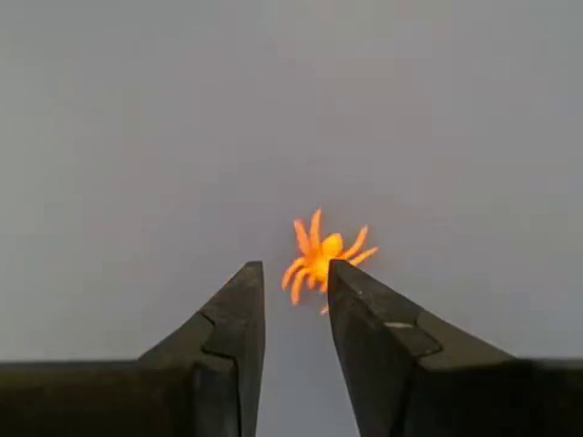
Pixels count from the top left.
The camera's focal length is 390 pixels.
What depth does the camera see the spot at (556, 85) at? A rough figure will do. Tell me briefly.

Estimated at 15 cm.

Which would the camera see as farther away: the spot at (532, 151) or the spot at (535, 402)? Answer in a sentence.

The spot at (532, 151) is the farther one.

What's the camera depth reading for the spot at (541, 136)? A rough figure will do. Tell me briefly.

14 cm, roughly.

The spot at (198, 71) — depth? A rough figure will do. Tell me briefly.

Approximately 15 cm.

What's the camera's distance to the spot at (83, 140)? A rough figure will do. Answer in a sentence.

I'd say 14 cm.

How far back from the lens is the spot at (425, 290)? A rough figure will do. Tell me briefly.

Around 13 cm.

